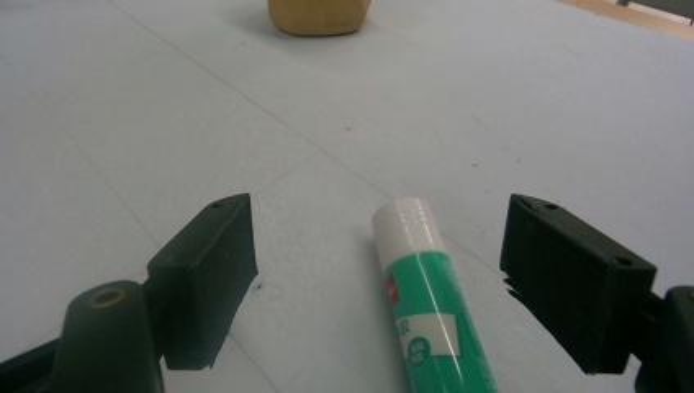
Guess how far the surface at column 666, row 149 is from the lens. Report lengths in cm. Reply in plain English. The surface at column 666, row 149 appears at a camera distance of 20.8 cm.
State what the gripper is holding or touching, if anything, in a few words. Nothing; the jaws are open
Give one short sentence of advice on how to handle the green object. Close the jaws gently around its sides so it isn't squashed or sent rolling.
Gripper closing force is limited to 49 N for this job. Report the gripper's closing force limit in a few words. 49 N
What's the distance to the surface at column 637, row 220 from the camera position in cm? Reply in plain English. The surface at column 637, row 220 appears at a camera distance of 17.4 cm.
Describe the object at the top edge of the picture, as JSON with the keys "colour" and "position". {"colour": "yellowish-brown", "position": "top edge, partly cut off"}
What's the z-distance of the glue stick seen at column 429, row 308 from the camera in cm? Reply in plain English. In camera coordinates, the glue stick seen at column 429, row 308 has a depth of 11.6 cm.
